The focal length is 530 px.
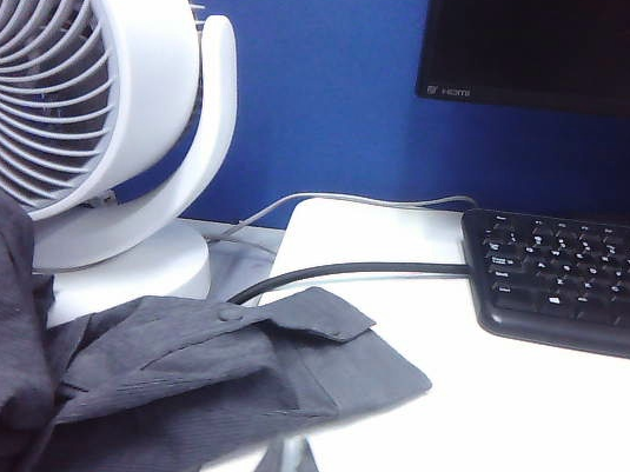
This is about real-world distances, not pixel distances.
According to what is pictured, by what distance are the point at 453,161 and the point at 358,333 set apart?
30.0 cm

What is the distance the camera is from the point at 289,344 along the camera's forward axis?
28.9 centimetres

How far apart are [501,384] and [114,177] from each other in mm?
256

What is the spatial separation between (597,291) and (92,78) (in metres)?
0.334

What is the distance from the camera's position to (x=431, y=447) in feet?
0.835

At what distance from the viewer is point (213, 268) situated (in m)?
0.486

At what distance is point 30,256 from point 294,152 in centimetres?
34.3

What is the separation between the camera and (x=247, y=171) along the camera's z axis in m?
0.586

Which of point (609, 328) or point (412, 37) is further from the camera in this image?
point (412, 37)

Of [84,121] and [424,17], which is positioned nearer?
[84,121]

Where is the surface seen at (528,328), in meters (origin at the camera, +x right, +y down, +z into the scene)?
(0.136, 0.059, 0.336)

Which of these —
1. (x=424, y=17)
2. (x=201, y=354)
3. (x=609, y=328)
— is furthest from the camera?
(x=424, y=17)

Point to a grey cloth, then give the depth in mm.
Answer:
(168, 379), 221 mm

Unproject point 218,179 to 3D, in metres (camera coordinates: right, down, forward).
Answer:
(-0.106, -0.062, 0.594)

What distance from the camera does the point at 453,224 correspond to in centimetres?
50.5

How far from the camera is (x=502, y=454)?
0.831 ft

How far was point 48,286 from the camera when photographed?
34.2cm

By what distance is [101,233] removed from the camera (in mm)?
384
